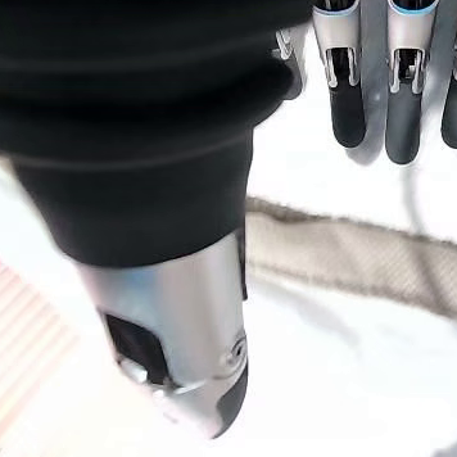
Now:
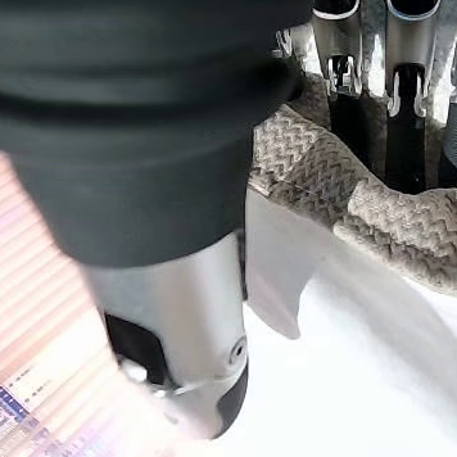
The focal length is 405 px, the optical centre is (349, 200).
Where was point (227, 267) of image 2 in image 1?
on the gripper
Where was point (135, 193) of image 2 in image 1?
on the gripper
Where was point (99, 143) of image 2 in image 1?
on the gripper
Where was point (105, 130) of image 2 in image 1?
on the gripper
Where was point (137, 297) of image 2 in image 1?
on the gripper
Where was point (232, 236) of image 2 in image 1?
on the gripper
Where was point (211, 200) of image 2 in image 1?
on the gripper
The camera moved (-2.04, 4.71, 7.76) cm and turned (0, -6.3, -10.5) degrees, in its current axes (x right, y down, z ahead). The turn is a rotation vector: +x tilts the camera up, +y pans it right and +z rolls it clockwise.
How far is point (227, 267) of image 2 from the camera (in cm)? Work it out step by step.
In image 1: it moves with the camera, so can't triangulate
Depth: about 7.5 cm
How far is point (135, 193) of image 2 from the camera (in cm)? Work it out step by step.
In image 1: it moves with the camera, so can't triangulate
Depth: about 5.8 cm
